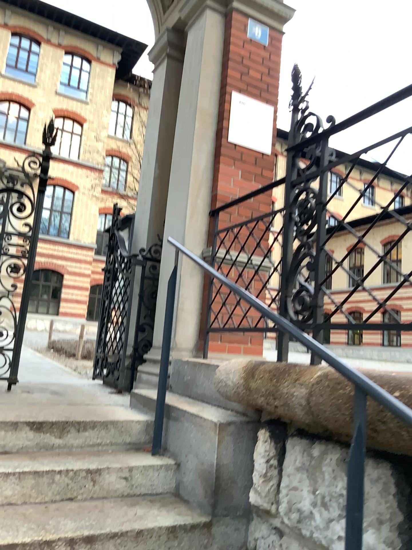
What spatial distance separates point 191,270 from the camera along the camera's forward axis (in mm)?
3221

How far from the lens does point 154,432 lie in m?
2.49

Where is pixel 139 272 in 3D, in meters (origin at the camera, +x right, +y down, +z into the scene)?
(-0.55, 0.03, 3.85)

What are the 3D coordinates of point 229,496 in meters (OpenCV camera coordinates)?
(0.10, 0.97, 1.94)

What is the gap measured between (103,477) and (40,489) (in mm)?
266

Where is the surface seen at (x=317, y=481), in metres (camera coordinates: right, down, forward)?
(0.38, 0.72, 1.55)

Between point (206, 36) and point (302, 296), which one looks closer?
point (302, 296)

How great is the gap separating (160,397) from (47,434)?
63cm

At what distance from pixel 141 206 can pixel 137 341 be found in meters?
1.26

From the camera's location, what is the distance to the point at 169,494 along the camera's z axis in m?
2.13

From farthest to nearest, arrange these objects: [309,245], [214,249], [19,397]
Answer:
[214,249]
[19,397]
[309,245]

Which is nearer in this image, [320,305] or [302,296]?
[320,305]

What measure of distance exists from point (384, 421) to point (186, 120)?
293cm

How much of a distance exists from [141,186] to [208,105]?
3.39ft

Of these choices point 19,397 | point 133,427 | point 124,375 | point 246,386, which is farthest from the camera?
point 124,375

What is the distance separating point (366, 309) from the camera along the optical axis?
1.64 metres

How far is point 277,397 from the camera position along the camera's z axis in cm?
167

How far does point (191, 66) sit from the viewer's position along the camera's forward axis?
3.78 meters

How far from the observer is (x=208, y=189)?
3.41 meters

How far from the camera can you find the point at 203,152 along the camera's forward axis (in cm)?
349

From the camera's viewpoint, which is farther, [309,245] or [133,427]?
[133,427]

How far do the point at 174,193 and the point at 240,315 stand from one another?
117 centimetres

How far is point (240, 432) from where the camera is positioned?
2.00 metres
